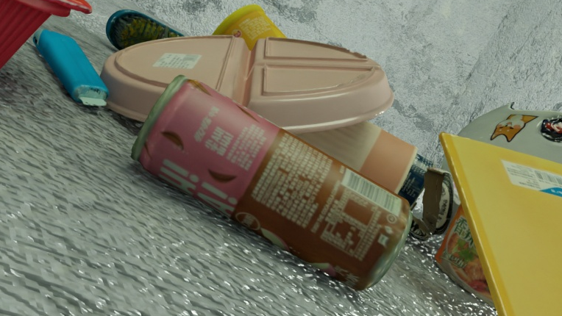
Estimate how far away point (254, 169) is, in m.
0.34
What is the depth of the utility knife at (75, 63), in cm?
49.0
